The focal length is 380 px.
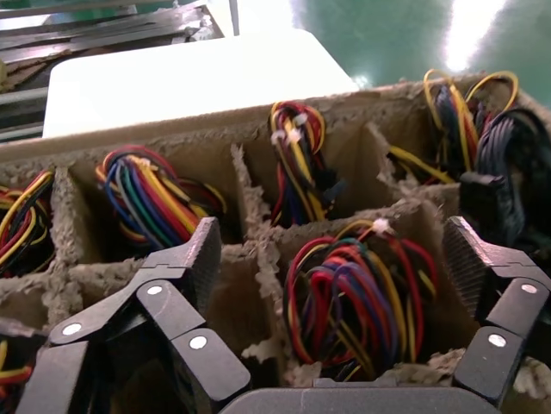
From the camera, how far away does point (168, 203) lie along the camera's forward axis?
18.5 cm

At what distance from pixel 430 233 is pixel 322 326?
79 mm

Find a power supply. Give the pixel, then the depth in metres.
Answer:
(360, 297), 0.145 metres

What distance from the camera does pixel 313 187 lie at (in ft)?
0.596

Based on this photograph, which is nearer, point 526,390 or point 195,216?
point 526,390

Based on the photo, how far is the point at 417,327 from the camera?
0.157 meters

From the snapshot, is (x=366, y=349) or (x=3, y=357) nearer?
(x=3, y=357)

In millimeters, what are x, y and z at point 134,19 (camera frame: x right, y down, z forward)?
(-613, -819, 1694)

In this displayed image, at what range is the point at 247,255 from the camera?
0.182m

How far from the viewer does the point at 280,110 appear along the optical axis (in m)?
0.193

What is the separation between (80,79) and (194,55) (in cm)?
23.5

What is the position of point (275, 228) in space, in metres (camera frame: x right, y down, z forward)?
(0.000, 0.011, 0.191)

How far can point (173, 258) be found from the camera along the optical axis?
12.2cm

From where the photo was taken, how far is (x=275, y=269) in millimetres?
183

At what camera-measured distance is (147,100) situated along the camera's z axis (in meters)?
0.732

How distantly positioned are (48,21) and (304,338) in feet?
6.616

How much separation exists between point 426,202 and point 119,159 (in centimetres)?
15.8

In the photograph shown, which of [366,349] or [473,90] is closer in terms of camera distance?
[366,349]
